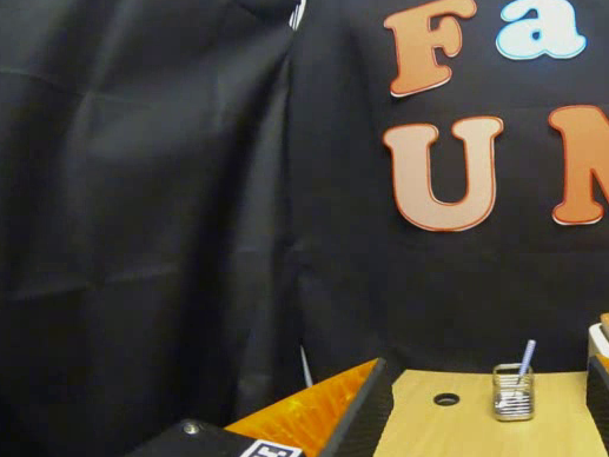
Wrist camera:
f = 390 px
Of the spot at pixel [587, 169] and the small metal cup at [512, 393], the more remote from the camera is the spot at pixel [587, 169].
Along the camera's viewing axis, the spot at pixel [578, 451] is 361 mm out.
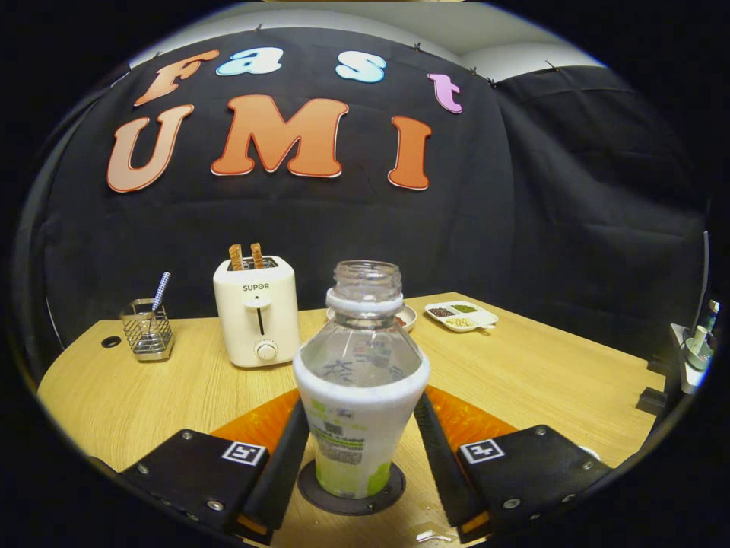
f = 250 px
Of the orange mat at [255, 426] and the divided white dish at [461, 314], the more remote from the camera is the divided white dish.
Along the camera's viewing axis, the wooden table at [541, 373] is 294 mm out.
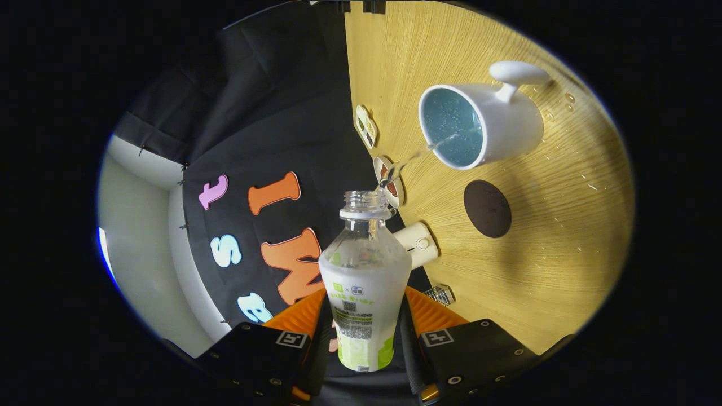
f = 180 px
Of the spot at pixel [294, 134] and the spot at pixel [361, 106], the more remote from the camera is the spot at pixel [294, 134].
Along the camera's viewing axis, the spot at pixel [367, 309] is 97 mm out.
